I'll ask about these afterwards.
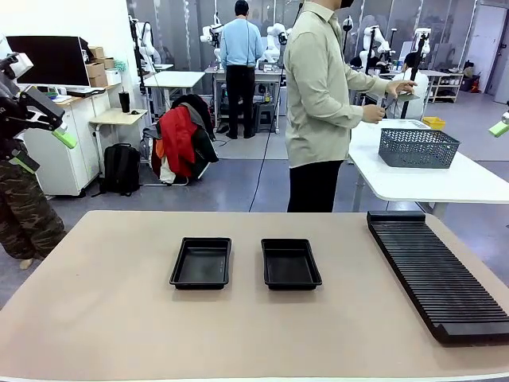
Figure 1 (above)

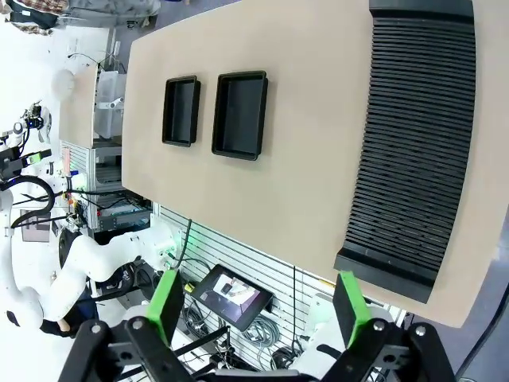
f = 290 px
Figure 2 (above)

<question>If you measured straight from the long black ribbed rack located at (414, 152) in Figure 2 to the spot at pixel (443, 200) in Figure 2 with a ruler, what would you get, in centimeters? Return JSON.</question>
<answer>{"estimate_cm": 8.8}</answer>
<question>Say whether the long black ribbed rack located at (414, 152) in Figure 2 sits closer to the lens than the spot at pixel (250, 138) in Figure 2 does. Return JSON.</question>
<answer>{"estimate": true}</answer>
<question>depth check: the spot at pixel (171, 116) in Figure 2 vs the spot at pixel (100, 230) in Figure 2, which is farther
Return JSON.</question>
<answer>{"estimate": "spot at pixel (100, 230) in Figure 2"}</answer>
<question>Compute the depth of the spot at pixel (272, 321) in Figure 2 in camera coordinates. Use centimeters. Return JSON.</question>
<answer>{"estimate_cm": 84.6}</answer>
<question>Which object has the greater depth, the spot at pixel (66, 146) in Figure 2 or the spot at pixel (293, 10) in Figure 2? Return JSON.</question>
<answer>{"estimate": "spot at pixel (66, 146) in Figure 2"}</answer>
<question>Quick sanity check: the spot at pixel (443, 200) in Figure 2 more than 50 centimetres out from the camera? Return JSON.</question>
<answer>{"estimate": false}</answer>
